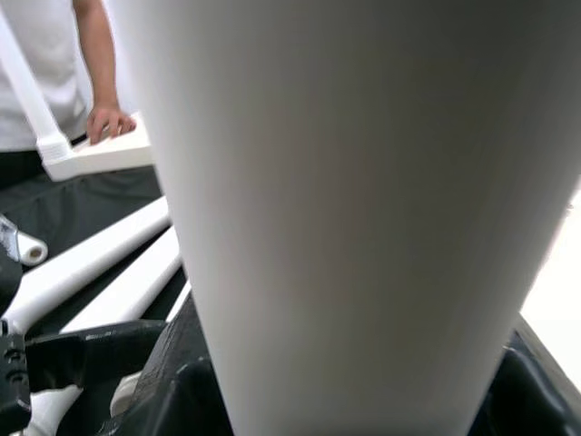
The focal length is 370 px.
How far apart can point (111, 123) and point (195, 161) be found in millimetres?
851

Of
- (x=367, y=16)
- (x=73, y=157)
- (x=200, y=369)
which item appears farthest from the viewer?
(x=73, y=157)

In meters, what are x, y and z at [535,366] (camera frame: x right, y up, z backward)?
(0.041, -0.026, -0.061)

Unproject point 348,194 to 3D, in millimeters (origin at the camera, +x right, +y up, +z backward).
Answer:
(7, 2, -44)

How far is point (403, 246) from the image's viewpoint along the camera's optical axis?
47 millimetres

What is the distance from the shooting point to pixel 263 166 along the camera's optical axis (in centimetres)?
4.3

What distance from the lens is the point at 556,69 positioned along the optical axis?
0.038 m

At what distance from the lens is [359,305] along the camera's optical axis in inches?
2.01

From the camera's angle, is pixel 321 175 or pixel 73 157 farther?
pixel 73 157

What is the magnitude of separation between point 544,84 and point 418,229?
20 mm

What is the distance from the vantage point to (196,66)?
0.130 ft

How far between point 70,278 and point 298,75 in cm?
36.1

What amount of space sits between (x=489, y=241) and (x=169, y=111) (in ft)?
0.143

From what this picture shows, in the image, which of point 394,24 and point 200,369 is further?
point 200,369

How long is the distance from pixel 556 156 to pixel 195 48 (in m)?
0.043

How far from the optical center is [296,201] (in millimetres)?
44

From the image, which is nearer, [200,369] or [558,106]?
[558,106]

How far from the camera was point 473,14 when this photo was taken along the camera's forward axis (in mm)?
35

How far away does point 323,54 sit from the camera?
37 millimetres

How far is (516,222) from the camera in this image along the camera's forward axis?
0.155ft

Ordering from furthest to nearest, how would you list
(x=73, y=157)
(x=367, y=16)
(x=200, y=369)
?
(x=73, y=157) → (x=200, y=369) → (x=367, y=16)

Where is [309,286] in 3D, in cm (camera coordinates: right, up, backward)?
(0.2, -1.0, -5.0)
